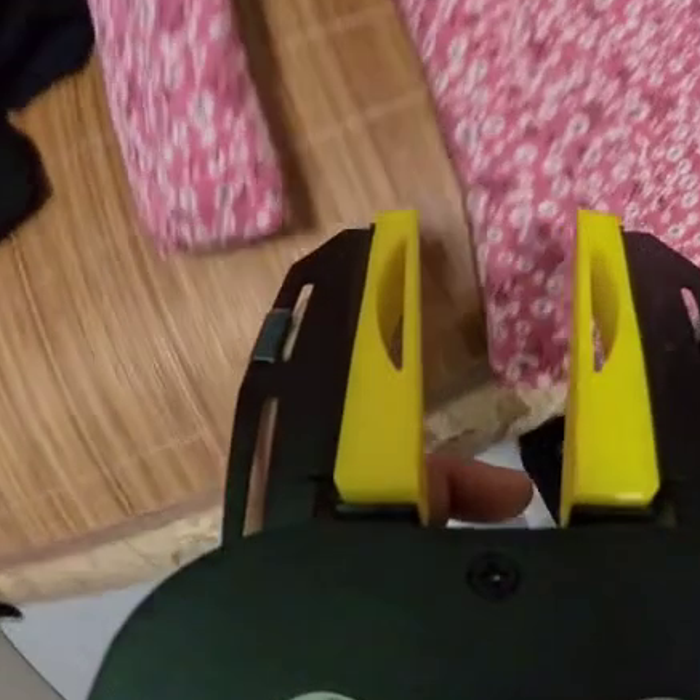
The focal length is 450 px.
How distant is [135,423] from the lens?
0.348 m

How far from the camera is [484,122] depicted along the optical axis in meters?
0.234

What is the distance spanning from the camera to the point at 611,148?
232 millimetres

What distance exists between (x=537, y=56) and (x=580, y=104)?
4.4 cm

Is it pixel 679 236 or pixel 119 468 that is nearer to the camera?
pixel 679 236

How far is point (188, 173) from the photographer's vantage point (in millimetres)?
206

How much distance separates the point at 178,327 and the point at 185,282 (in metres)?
0.032

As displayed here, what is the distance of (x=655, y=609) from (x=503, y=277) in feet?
0.749

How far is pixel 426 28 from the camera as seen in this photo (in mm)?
232

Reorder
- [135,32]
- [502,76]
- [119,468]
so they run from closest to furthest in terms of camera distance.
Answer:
[135,32], [502,76], [119,468]

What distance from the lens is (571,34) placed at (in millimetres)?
220

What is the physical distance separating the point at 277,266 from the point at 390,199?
0.287 ft

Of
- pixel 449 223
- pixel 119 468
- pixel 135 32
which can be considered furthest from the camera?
pixel 119 468

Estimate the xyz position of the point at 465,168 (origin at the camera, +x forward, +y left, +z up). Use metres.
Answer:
(0.253, -0.068, 0.109)

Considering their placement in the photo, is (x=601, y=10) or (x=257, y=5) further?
(x=257, y=5)

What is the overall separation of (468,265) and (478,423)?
0.114 m

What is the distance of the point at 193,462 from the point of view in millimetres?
350

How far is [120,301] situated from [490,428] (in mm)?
282

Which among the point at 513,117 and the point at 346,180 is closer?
the point at 513,117

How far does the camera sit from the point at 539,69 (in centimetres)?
22.8

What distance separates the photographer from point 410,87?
0.270 m

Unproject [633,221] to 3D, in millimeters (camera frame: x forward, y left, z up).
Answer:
(239, -178, 76)

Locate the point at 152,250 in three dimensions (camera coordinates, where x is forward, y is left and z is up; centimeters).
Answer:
(31.3, 14.3, 6.2)
